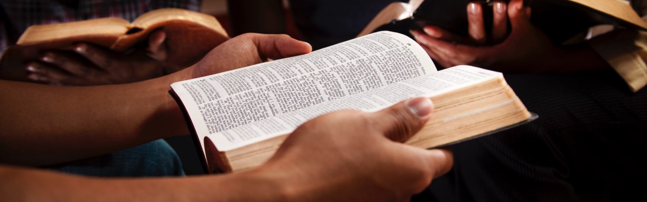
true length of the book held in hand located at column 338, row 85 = 8 inches.
